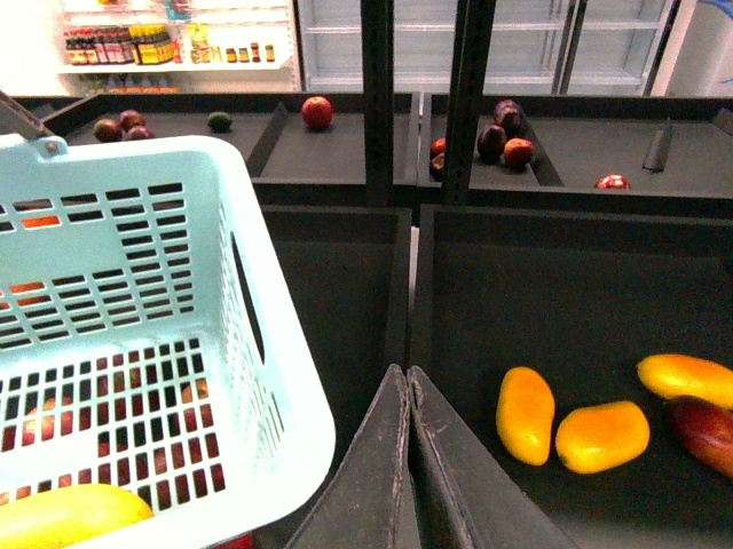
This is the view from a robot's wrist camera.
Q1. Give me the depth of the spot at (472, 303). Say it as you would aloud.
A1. Seventy-four centimetres

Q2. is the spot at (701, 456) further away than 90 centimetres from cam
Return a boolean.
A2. False

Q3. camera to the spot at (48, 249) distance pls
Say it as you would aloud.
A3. Thirty-five centimetres

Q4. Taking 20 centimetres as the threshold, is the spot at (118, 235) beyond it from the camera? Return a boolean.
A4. True

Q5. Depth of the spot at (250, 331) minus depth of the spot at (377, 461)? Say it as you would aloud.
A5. Twenty-three centimetres

